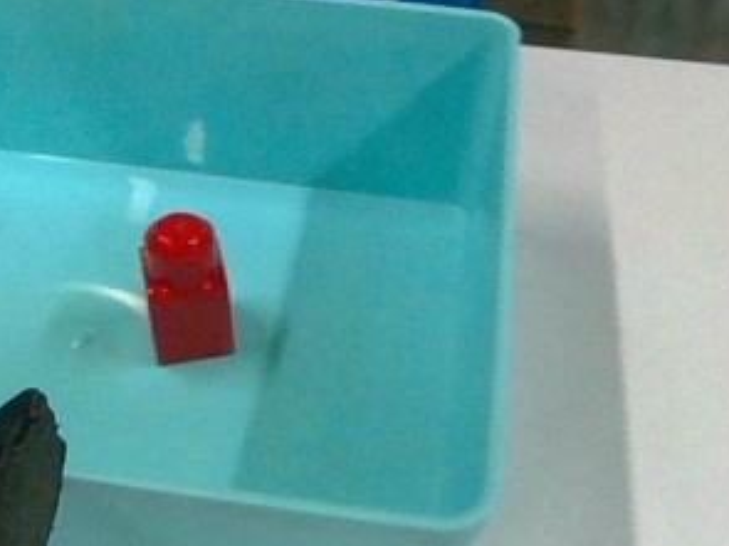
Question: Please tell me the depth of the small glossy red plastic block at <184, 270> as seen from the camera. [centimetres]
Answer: About 36.1 cm.

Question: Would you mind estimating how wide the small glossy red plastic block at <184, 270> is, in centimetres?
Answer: About 2.9 cm.

